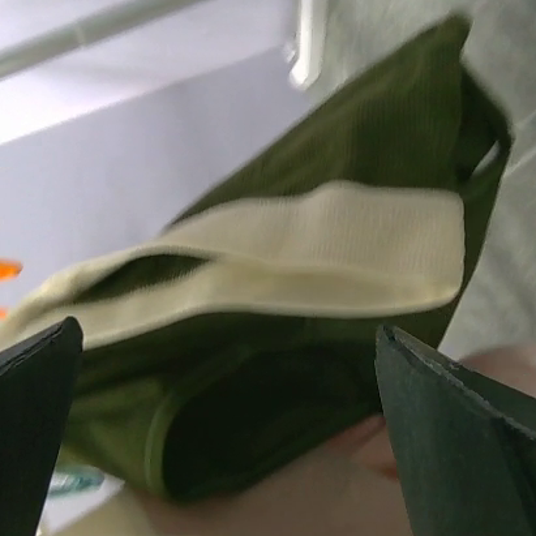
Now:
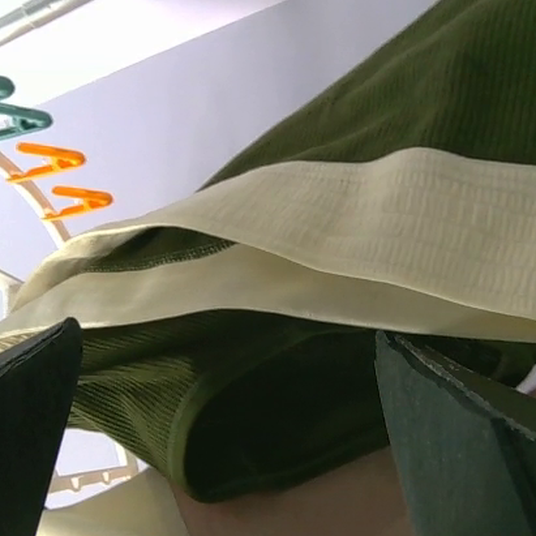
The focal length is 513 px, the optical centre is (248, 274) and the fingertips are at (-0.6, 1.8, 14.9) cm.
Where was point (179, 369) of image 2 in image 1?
[146, 390]
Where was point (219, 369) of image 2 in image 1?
[186, 382]
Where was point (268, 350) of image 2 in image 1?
[225, 363]
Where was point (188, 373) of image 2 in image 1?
[156, 392]
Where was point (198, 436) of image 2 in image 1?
[171, 444]
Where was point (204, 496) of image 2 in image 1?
[179, 498]
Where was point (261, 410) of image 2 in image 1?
[221, 422]
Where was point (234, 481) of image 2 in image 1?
[202, 487]
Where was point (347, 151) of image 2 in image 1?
[284, 191]
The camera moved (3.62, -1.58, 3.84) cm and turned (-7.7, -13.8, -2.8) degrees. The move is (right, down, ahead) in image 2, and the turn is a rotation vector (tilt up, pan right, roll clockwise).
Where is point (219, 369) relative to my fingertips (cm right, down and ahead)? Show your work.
In image 1: (186, 382)
Lens distortion: small
Without the rotation = (186, 382) rotated by (7.7, 13.8, 2.8) degrees = (307, 311)
Parallax in x = 307 - 219 = 88 px
Pixels from centre = 307 - 248 = 59 px
Depth = (focal length * move right - pixels from centre * move ahead) / parallax = (513 * 3.62 - 59 * 3.84) / 88 = (1857.06 - 226.56) / 88 = 1630.5 / 88 = 18.5 cm
Right of the camera = (x - centre x) * depth / focal length = (219 - 248) * 18.5 / 513 = -1.0 cm
Down from the camera = (y - centre y) * depth / focal length = (369 - 274) * 18.5 / 513 = 3.4 cm
From the fingertips = (right, down, depth) - fingertips = (-1.0, 3.4, 18.5) - (-0.6, 1.8, 14.9) = (-0.4, 1.6, 3.6) cm
Between the fingers? no
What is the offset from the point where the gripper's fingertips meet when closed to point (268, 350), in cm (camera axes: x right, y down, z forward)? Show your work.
In image 1: (225, 363)
Lens distortion: small
Without the rotation = (225, 363) rotated by (7.7, 13.8, 2.8) degrees = (347, 296)
Parallax in x = 347 - 268 = 79 px
Pixels from centre = 347 - 248 = 99 px
Depth = (focal length * move right - pixels from centre * move ahead) / parallax = (513 * 3.62 - 99 * 3.84) / 79 = (1857.06 - 380.16) / 79 = 1476.9 / 79 = 18.7 cm
Right of the camera = (x - centre x) * depth / focal length = (268 - 248) * 18.7 / 513 = 0.7 cm
Down from the camera = (y - centre y) * depth / focal length = (350 - 274) * 18.7 / 513 = 2.8 cm
From the fingertips = (right, down, depth) - fingertips = (0.7, 2.8, 18.7) - (-0.6, 1.8, 14.9) = (1.3, 1.0, 3.8) cm
Between the fingers? no
